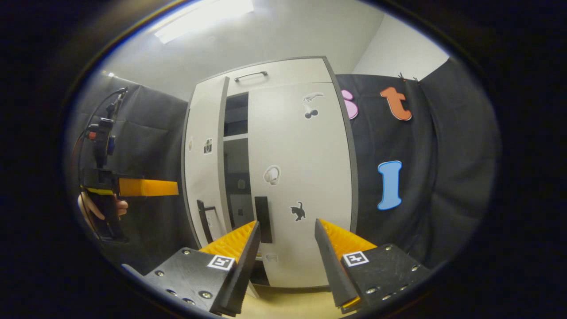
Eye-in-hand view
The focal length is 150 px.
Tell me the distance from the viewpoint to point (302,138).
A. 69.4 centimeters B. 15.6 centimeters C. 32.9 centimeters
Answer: C.
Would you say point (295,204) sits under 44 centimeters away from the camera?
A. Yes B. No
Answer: A.
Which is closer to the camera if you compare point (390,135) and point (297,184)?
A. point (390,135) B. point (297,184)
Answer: B.
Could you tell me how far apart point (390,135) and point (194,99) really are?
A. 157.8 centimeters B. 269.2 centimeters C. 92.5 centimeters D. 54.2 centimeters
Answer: C.
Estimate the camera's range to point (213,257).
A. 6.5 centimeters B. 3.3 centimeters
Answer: A.
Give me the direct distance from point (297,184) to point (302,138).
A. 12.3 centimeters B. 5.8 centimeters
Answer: A.
